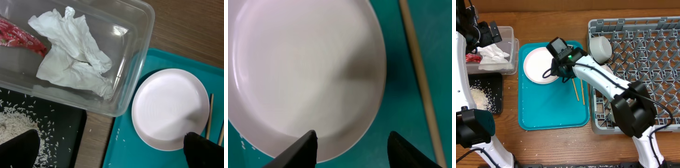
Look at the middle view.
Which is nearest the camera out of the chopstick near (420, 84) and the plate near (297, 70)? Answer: That would be the chopstick.
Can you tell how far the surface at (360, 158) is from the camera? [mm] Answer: Maybe 152 mm.
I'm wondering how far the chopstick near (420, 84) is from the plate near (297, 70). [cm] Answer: The distance is about 11.8 cm.
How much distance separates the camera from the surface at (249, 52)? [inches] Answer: I'd say 6.9 in.
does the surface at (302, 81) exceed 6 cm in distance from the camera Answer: Yep.
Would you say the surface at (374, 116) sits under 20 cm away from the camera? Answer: Yep.
